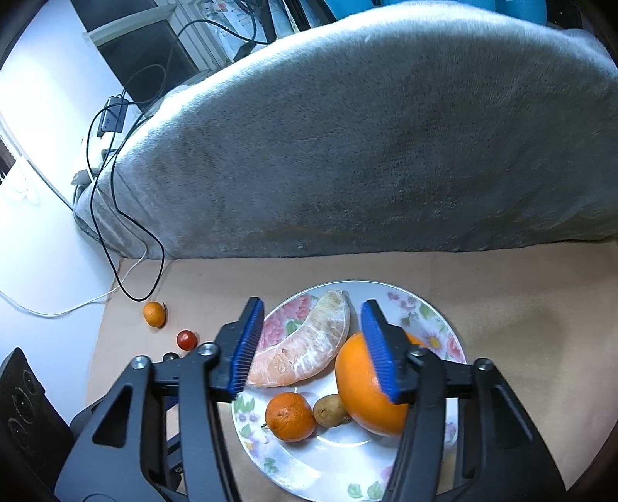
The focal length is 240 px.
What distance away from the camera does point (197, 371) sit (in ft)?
0.207

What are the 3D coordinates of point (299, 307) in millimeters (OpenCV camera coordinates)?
(-8, 52, 192)

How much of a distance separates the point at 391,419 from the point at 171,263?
0.374 m

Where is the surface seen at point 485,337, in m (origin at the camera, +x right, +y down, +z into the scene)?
(0.136, 0.072, 0.136)

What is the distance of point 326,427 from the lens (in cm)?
14.4

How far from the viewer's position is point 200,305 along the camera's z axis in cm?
27.1

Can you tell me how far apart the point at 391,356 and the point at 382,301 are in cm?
9.5

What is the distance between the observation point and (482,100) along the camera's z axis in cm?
7.7

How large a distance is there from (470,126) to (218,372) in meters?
0.156

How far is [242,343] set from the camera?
0.273 feet

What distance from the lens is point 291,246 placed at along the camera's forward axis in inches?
9.43

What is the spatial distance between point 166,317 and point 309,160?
0.293 m

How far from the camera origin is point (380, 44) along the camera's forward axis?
0.073 metres

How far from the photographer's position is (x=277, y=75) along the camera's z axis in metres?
0.096

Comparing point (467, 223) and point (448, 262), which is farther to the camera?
point (448, 262)

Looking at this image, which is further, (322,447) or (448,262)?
(448,262)

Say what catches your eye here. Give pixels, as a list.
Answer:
- floral plate (331, 463)
